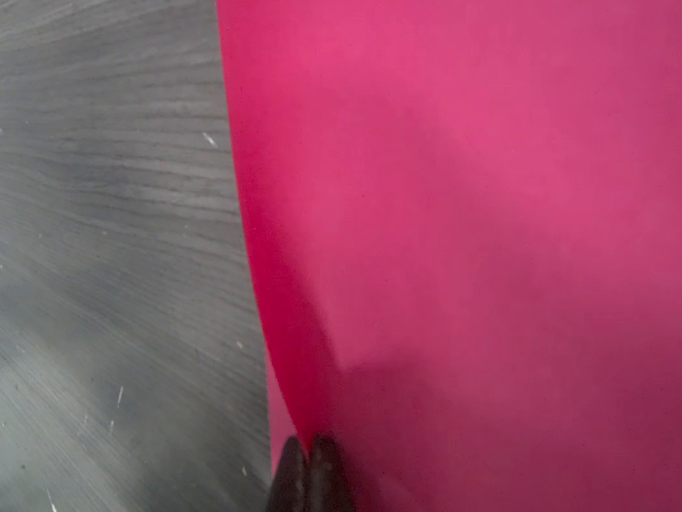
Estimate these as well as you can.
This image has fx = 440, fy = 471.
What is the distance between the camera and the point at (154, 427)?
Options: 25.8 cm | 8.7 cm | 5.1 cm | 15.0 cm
15.0 cm
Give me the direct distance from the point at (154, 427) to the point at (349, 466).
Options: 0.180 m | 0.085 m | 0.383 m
0.085 m
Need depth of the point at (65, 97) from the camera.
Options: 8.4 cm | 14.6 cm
14.6 cm
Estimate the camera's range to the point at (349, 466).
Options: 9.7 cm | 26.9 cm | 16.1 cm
9.7 cm
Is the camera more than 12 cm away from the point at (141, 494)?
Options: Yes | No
Yes
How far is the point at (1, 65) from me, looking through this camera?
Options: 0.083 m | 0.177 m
0.177 m
